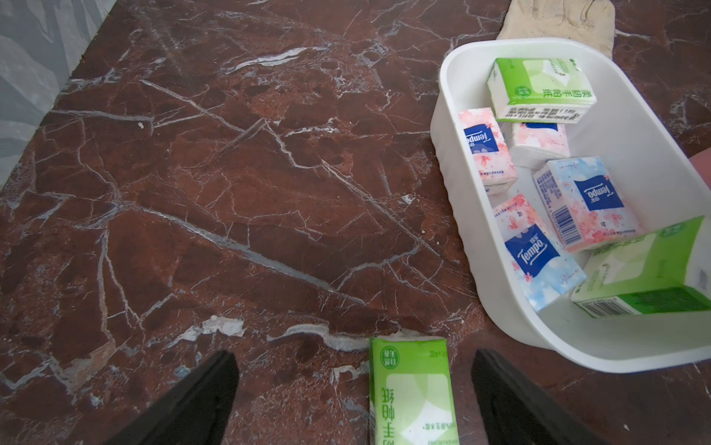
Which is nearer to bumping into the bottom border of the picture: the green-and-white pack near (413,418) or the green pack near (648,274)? The green-and-white pack.
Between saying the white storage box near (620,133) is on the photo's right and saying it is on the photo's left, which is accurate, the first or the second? The first.
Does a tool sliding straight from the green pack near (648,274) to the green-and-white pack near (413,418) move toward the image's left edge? Yes.
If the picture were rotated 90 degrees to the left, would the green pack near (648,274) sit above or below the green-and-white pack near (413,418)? Above.
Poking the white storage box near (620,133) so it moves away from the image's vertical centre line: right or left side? Left.
